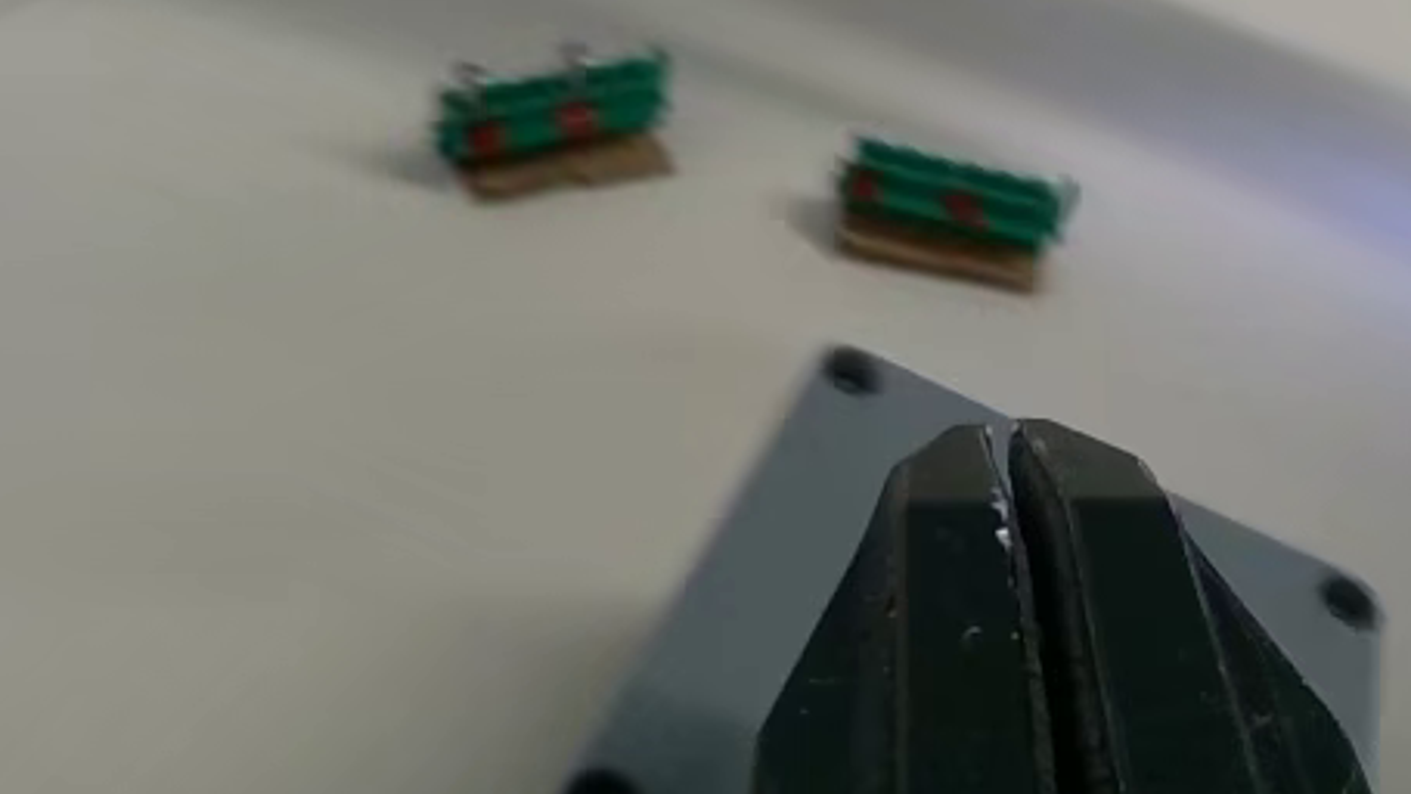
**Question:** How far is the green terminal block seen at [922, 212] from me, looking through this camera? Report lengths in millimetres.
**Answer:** The green terminal block seen at [922, 212] sits about 242 mm away.

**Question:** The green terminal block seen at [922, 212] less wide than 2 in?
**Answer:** Yes

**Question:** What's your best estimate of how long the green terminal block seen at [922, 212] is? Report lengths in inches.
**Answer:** Maybe 1.8 in.

